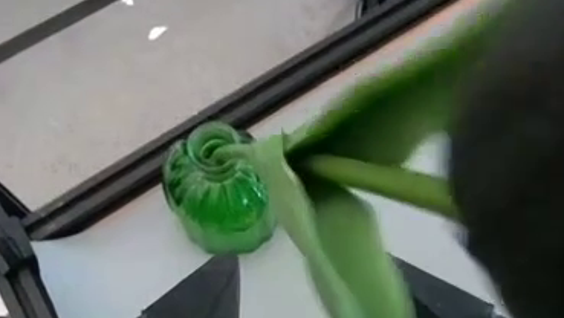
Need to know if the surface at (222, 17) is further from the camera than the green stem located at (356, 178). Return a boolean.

True

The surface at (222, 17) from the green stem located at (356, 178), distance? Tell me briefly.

~153 cm

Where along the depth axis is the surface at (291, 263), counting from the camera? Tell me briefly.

It's 29 cm away.

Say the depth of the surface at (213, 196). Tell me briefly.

26 cm or so.

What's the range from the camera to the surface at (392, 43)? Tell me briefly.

38 cm, roughly.

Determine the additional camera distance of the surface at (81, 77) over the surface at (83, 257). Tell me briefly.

My estimate is 115 cm.

